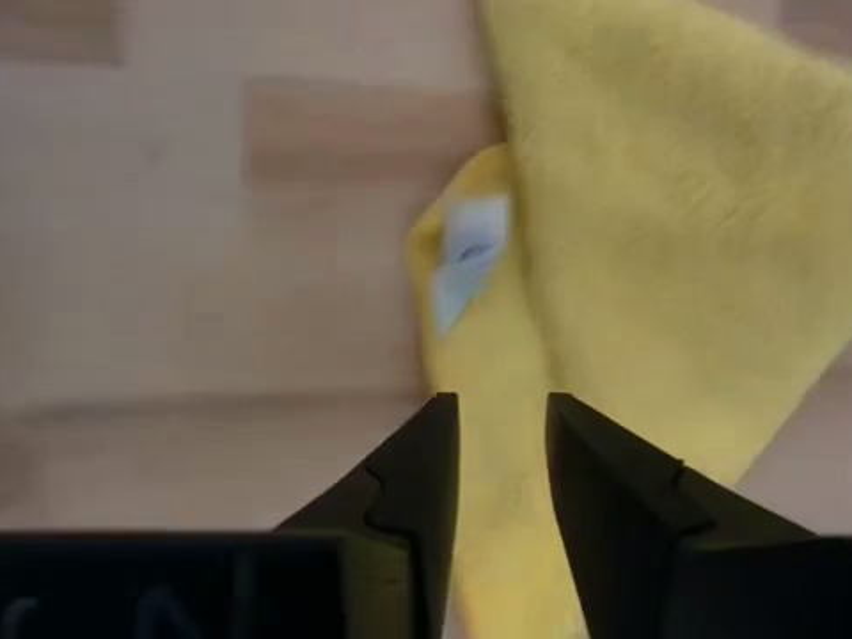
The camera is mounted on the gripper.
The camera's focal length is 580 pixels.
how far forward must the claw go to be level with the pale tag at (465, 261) 8.2 centimetres
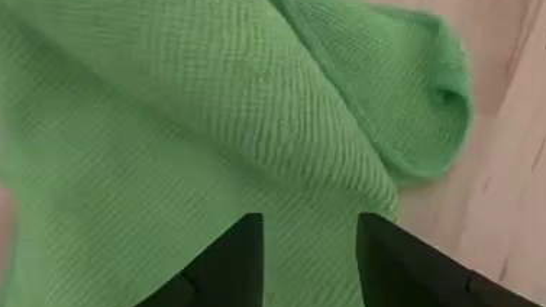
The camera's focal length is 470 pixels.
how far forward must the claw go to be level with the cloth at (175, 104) 4.3 centimetres
